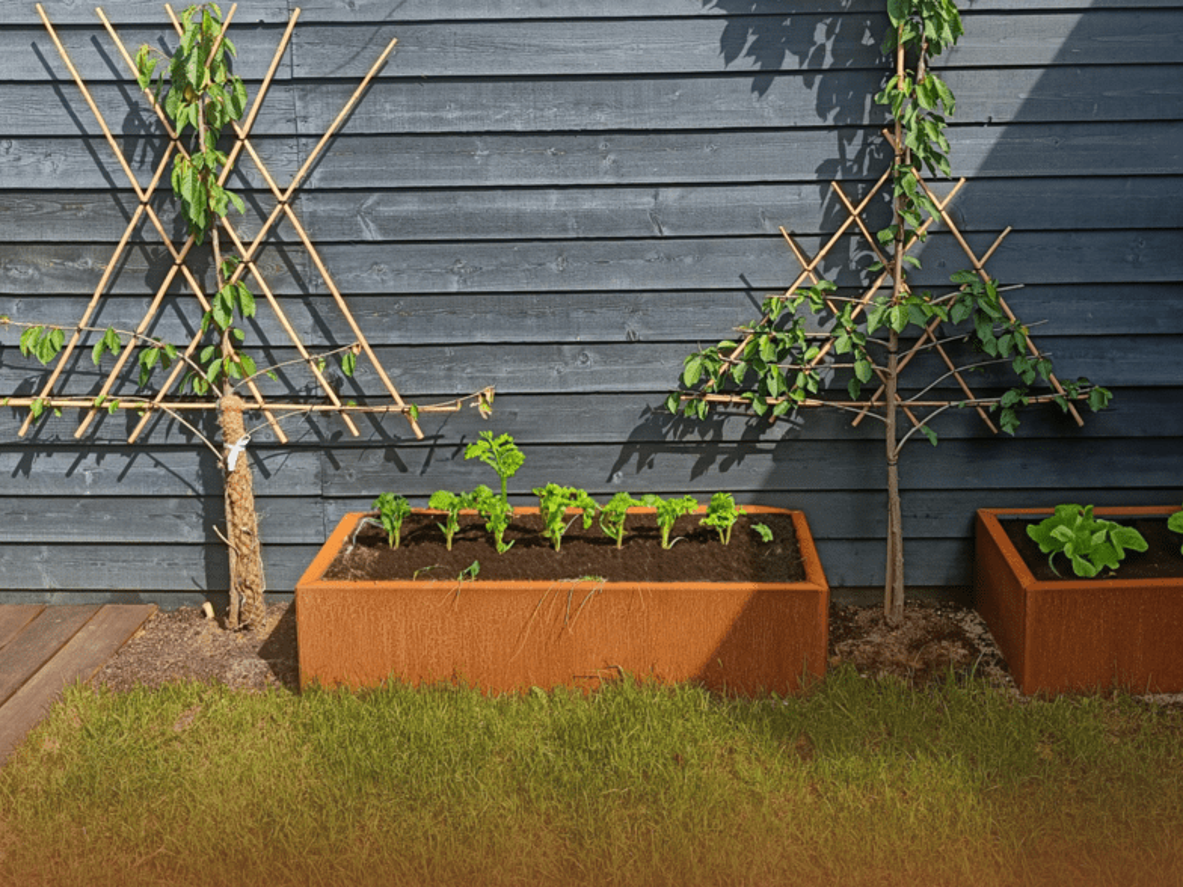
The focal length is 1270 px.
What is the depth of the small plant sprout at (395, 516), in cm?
361.2
